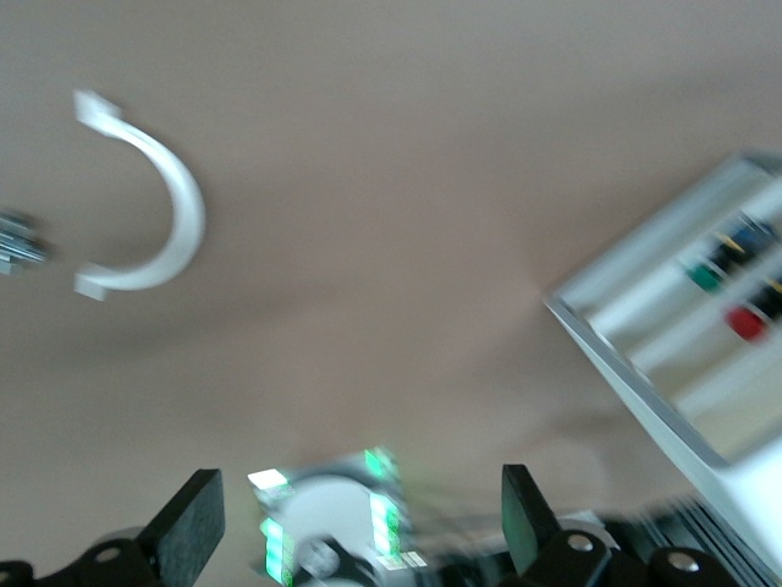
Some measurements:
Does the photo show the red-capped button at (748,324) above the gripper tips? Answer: Yes.
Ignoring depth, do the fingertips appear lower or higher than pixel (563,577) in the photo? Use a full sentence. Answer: In the photo, the fingertips appear higher than pixel (563,577).
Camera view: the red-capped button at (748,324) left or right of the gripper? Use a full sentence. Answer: For alignment with the red-capped button at (748,324), the direction of travel is right.
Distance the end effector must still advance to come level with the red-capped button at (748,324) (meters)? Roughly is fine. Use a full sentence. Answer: Moving straight along its axis, the tool tip reaches the level of the red-capped button at (748,324) after 0.26 meters.
